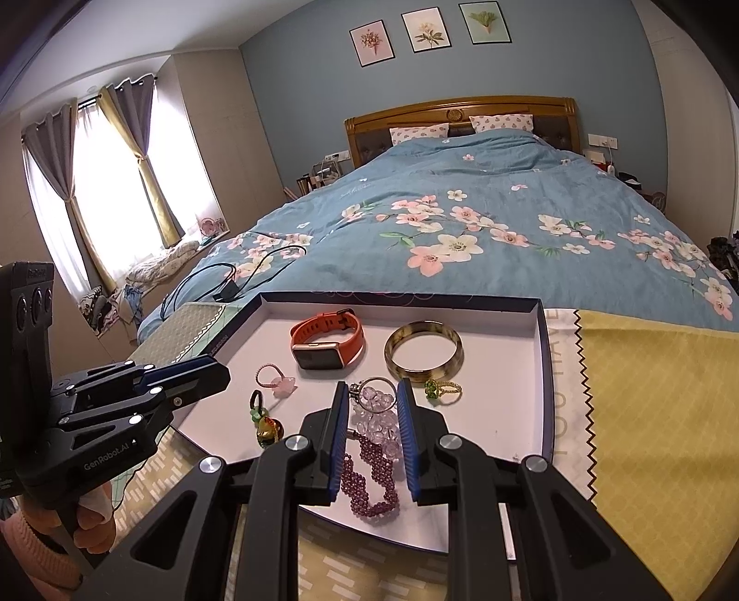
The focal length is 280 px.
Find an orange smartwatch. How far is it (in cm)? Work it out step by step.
Pixel: (311, 355)
Edge pixels: (291, 348), (363, 335)
Size in the image = √((363 − 291)² + (348 − 335)²) = 73 px
Physical size ≈ 6.2 cm
Depth = focal length × physical size ÷ size in the image = 280 × 6.2 ÷ 73 = 23.8 cm
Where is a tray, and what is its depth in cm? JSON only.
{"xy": [504, 412], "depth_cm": 16.7}
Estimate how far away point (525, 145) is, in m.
1.231
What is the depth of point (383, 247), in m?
0.517
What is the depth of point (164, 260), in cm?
172.9
